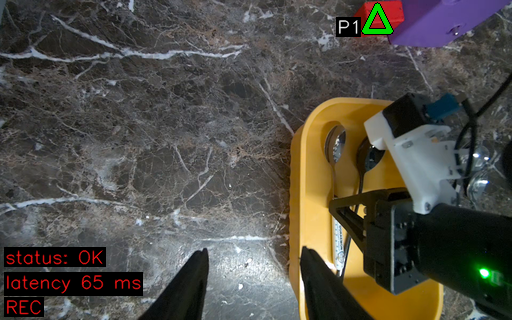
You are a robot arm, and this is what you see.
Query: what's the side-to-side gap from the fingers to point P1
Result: 17.0 centimetres to the right
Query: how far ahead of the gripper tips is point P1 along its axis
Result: 23.2 centimetres
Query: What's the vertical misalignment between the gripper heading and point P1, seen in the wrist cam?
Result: 13.4 centimetres up
